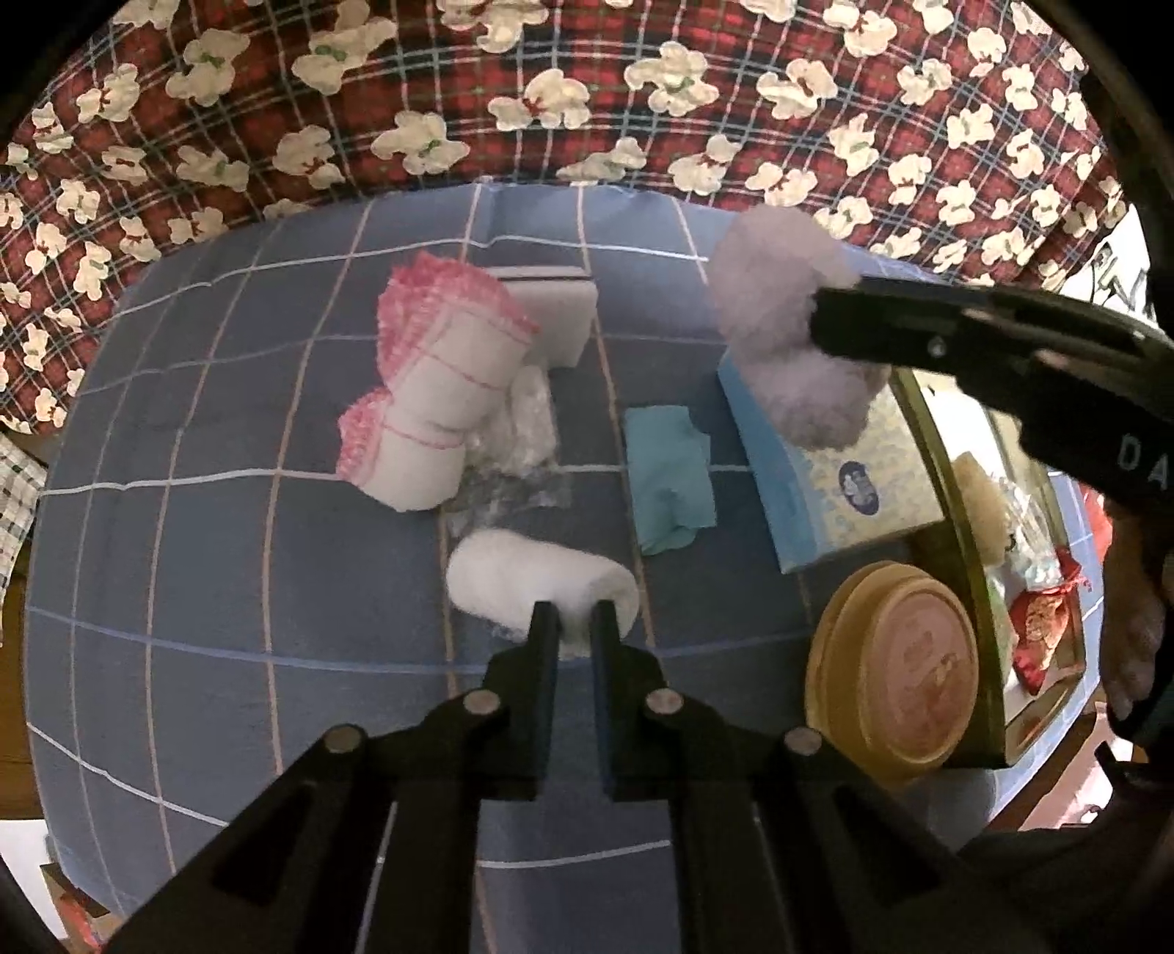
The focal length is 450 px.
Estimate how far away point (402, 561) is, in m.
0.19
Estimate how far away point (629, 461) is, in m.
0.22
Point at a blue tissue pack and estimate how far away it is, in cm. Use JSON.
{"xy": [842, 469], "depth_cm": 18.4}
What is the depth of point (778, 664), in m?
0.20
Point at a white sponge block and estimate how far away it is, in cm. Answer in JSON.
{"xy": [556, 307], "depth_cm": 20.6}
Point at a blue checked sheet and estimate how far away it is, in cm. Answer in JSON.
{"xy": [220, 558], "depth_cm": 17.7}
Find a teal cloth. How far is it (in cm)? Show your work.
Position in the image: (668, 477)
Endpoints: (663, 405), (678, 549)
Size in the image = √((678 - 663)² + (549 - 405)²) = 145 px
Actual size ≈ 7.2 cm
Depth = focal length × actual size / size in the image = 450 × 7.2 / 145 = 22.3 cm
